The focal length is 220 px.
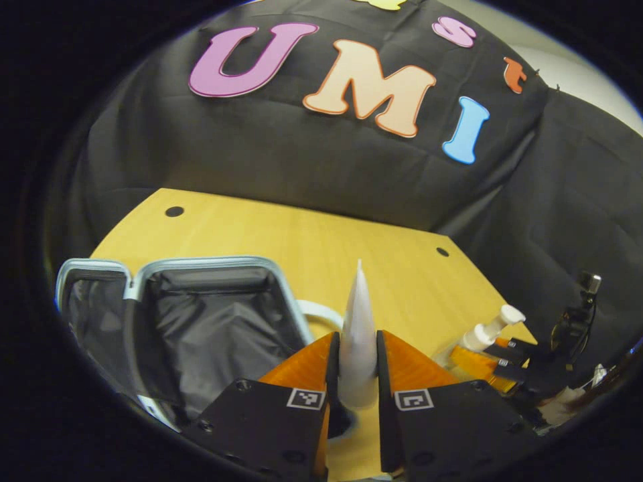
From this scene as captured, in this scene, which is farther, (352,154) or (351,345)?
(352,154)

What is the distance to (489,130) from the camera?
0.497 metres

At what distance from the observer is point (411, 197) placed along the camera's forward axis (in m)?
0.673

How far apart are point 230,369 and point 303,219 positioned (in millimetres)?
484

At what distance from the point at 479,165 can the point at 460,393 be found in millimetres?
859

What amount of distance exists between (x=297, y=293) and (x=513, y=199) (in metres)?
0.944

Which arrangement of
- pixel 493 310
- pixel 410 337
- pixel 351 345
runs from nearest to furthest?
pixel 351 345
pixel 410 337
pixel 493 310

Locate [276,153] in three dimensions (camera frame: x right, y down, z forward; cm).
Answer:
(-13.1, -26.8, 53.5)

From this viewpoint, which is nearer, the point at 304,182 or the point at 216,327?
the point at 216,327

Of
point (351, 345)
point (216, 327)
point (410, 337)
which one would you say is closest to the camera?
point (351, 345)

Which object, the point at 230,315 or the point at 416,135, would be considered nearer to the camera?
the point at 230,315

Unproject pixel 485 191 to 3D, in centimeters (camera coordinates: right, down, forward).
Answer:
(66.5, -24.3, 67.2)

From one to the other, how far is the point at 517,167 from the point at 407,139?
1.984ft

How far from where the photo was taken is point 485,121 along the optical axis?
1.565 ft

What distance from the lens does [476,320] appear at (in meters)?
0.389

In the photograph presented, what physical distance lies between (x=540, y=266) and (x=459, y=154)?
0.627 metres

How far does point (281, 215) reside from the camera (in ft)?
1.998

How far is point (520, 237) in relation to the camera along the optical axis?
1.930ft

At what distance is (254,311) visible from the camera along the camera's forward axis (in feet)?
0.978

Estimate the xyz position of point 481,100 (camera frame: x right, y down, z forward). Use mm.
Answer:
(511, -573, 427)

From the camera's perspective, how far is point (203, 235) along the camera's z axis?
0.438m

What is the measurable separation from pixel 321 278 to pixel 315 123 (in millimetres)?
435

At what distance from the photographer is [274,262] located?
1.056 ft
